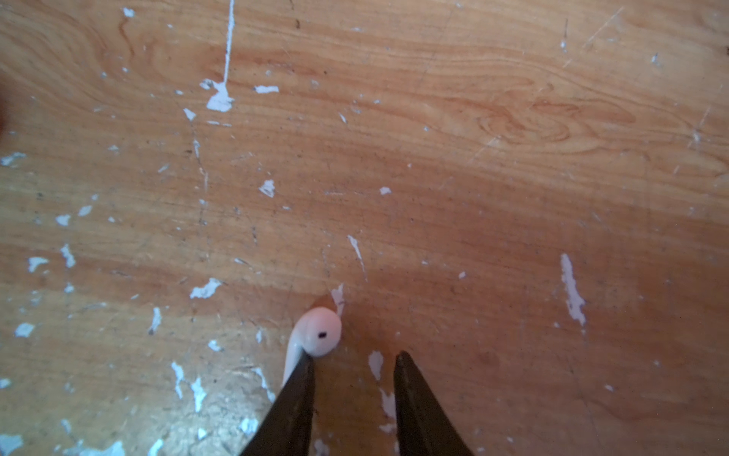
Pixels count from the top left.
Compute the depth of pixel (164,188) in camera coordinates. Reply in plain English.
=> In this image, the depth of pixel (164,188) is roughly 106 mm.
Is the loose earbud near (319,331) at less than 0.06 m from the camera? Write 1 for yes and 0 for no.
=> 0
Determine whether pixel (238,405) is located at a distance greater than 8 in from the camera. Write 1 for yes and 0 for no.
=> 0
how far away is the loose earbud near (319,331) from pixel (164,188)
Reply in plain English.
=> The direct distance between pixel (164,188) and the loose earbud near (319,331) works out to 84 mm.
